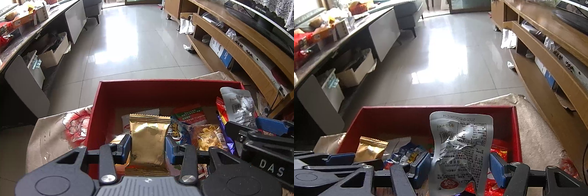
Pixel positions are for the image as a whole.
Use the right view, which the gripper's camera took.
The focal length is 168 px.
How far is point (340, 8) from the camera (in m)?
1.070
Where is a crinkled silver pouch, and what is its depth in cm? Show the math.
Location: (461, 143)
Edge pixels: (459, 193), (461, 113)
Size in pixels = √((461 - 459)² + (193 - 113)²) = 80 px
Actual size ≈ 7.0 cm
Depth = focal length × actual size / size in pixels = 168 × 7.0 / 80 = 14.7 cm
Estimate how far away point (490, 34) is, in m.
1.343
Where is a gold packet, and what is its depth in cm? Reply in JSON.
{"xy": [370, 148], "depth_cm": 19.0}
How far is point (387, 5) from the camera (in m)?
1.196
